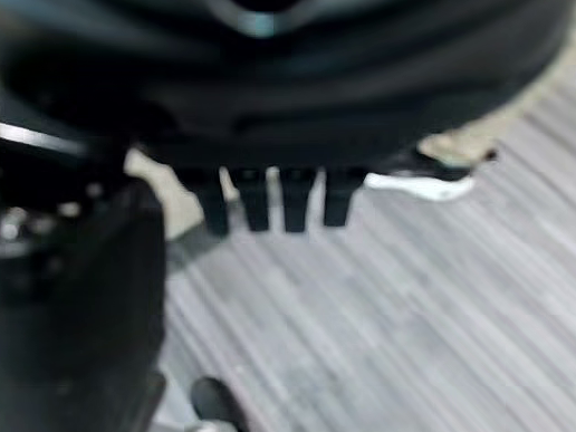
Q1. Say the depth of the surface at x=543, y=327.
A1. 59.8 centimetres.

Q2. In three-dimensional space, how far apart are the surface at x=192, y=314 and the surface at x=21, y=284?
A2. 58.0 centimetres.

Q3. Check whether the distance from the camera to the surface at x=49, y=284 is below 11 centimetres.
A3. Yes.

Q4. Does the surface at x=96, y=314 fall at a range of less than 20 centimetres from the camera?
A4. Yes.

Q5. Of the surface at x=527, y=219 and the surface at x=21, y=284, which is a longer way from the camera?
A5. The surface at x=527, y=219.

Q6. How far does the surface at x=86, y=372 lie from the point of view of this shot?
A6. 10.6 centimetres.

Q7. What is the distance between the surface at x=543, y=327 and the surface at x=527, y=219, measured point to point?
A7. 21.9 centimetres.

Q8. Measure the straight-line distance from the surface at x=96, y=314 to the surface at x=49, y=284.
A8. 1.7 centimetres.

